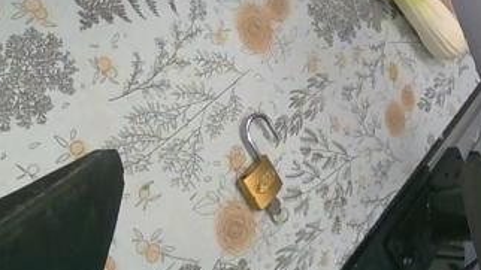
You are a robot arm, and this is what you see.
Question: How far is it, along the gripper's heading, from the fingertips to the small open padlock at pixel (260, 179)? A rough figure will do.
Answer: That'd be 17 centimetres.

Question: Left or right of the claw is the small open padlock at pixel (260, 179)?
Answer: My answer: left.

